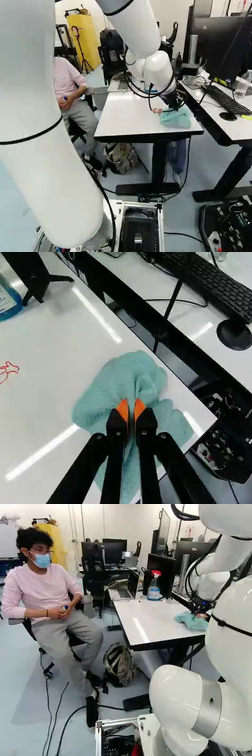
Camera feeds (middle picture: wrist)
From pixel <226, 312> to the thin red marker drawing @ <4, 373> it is 550 millimetres.
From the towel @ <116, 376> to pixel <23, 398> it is 210 millimetres.
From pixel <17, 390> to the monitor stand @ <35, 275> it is 245 millimetres.
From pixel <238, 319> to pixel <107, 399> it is 361 millimetres.
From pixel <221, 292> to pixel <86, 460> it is 446 millimetres.
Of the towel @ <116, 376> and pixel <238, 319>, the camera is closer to the towel @ <116, 376>.
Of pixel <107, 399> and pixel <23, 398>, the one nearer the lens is pixel <107, 399>.
